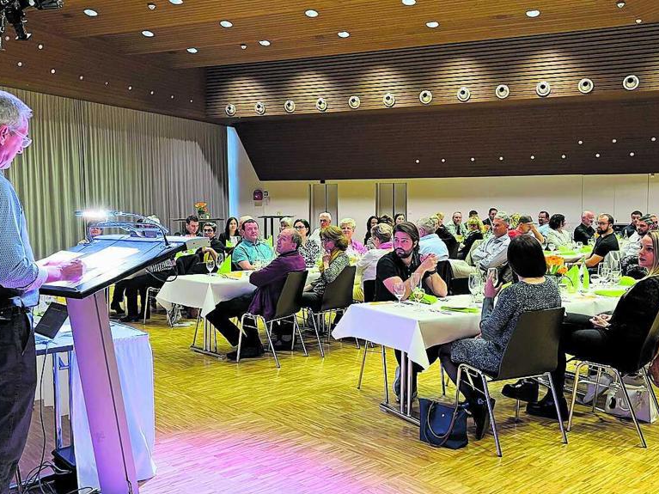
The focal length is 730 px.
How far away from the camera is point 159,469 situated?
403 centimetres

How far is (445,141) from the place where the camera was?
15.6 m

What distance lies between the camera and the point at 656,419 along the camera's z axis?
481cm

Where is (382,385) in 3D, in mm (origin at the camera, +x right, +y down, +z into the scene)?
(423, 1095, 5760)

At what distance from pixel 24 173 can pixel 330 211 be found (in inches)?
301

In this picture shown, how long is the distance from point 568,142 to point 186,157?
8468mm

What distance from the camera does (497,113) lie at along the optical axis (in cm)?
1452

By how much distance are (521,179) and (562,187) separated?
2.91 ft

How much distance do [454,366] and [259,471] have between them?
1437mm

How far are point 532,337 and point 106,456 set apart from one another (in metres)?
2.41

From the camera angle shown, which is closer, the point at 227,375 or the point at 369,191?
the point at 227,375

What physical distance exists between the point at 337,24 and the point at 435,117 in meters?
4.63

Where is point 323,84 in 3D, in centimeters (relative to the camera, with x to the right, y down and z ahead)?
(-12, -324, 1449)

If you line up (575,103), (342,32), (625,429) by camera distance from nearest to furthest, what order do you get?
1. (625,429)
2. (342,32)
3. (575,103)

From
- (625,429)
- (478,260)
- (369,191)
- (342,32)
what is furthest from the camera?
(369,191)

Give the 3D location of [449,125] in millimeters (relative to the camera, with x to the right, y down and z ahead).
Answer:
(2523, -2558, 15195)

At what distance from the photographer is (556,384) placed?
4.78 meters

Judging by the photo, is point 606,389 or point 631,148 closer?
point 606,389

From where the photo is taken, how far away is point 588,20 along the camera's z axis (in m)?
10.8

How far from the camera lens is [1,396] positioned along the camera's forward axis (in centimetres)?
246

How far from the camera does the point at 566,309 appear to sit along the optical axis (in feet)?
16.6

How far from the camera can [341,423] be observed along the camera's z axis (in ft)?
15.9

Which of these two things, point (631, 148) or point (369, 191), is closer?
point (631, 148)
